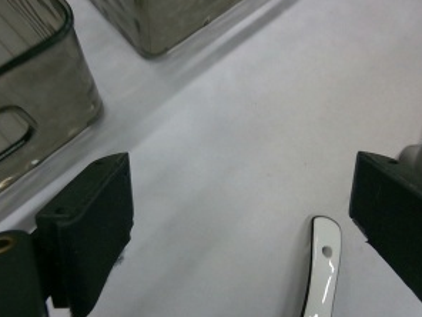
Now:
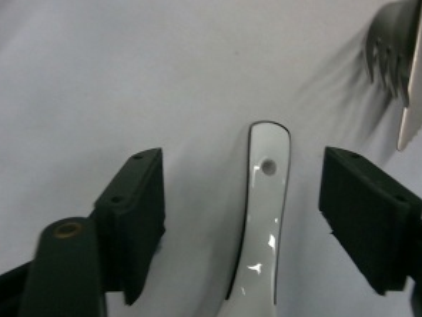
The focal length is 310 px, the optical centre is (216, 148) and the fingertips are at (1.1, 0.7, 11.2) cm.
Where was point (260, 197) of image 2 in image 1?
[319, 274]
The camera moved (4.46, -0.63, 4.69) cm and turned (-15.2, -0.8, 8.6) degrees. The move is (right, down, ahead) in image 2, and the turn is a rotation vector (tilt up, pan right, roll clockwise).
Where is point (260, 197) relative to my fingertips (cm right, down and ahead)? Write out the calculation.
In image 1: (319, 274)
Lens distortion: small
Without the rotation = (319, 274) rotated by (15.2, 0.8, -8.6) degrees = (328, 171)
Parallax in x = 328 - 260 = 68 px
Pixels from centre = 328 - 216 = 112 px
Depth = (focal length · move right - pixels from centre · move ahead) / parallax = (310 · 4.46 - 112 · 4.69) / 68 = (1382.6 - 525.28) / 68 = 857.32 / 68 = 12.6 cm
Right of the camera = (x - centre x) · depth / focal length = (260 - 216) · 12.6 / 310 = 1.8 cm
Down from the camera = (y - centre y) · depth / focal length = (197 - 148) · 12.6 / 310 = 2.0 cm
From the fingertips = (right, down, depth) - fingertips = (1.8, 2.0, 12.6) - (1.1, 0.7, 11.2) = (0.7, 1.3, 1.4) cm
Would closing now pinch that exact spot? maybe
